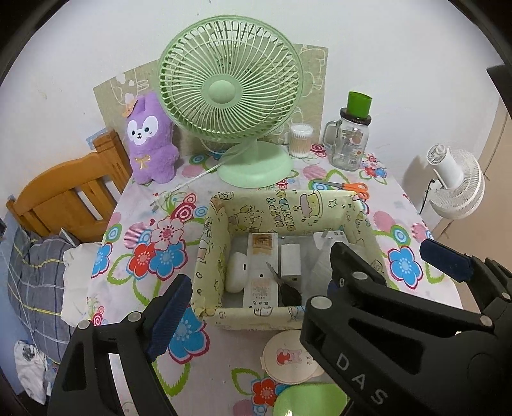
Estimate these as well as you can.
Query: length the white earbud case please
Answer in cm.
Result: Around 5.3 centimeters long.
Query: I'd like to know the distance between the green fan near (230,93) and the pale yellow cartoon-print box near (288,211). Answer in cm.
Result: Approximately 18.0 centimeters.
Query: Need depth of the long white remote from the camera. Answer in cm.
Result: Depth: 25.5 centimeters.
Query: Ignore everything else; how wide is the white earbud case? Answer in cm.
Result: 2.7 centimeters or so.
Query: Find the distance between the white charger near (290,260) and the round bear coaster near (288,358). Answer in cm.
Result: It's about 12.8 centimeters.
